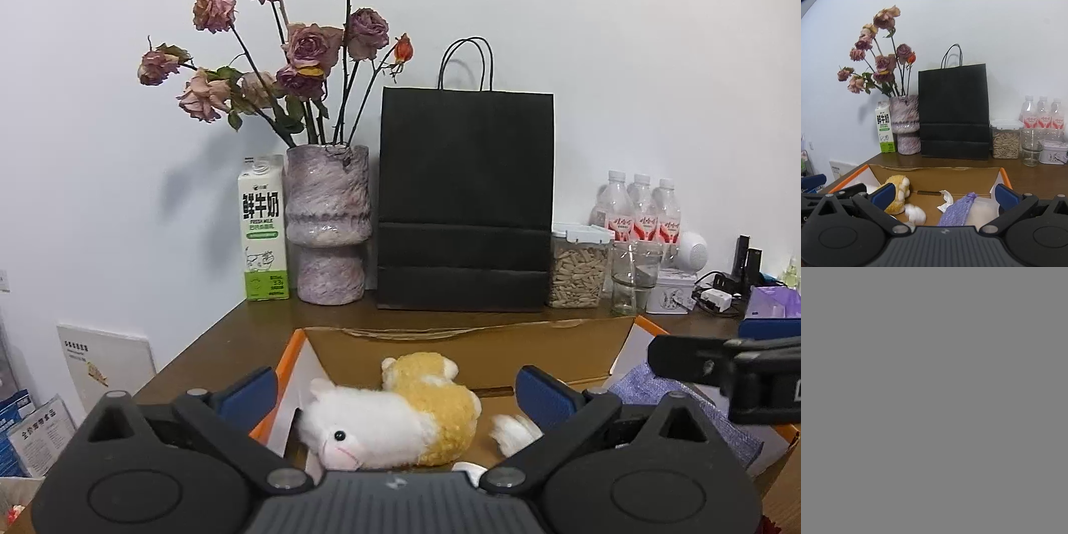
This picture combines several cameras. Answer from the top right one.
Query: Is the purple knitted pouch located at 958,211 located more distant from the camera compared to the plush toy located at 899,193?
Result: nope
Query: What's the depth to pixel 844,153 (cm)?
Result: 98.2 cm
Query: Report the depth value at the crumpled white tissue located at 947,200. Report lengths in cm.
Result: 28.2 cm
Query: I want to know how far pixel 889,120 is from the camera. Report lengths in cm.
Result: 64.7 cm
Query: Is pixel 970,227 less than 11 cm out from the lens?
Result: yep
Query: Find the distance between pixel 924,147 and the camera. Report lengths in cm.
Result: 58.3 cm
